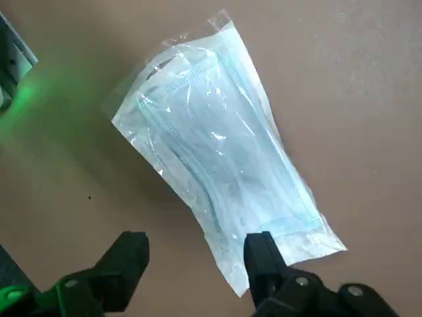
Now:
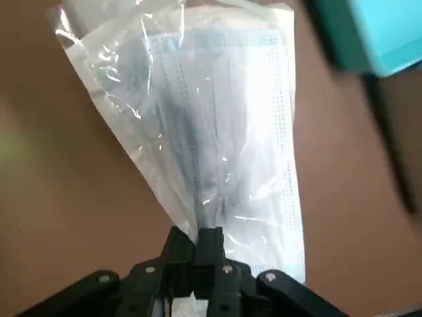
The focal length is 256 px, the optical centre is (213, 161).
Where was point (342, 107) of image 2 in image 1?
out of view
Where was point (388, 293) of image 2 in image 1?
out of view
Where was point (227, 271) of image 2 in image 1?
on the gripper
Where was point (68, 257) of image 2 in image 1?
[159, 236]
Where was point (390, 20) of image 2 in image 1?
out of view
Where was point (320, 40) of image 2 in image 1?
out of view
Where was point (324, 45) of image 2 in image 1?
out of view
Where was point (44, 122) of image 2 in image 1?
[96, 25]
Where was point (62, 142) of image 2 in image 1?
[126, 52]
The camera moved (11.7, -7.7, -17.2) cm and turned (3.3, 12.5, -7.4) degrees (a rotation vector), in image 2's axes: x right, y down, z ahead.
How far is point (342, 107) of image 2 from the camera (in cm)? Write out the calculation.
Same point in image 1: out of view, so can't triangulate
Depth ≈ 36.7 cm
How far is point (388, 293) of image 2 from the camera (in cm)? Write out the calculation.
Same point in image 1: out of view, so can't triangulate
Depth ≈ 43.3 cm
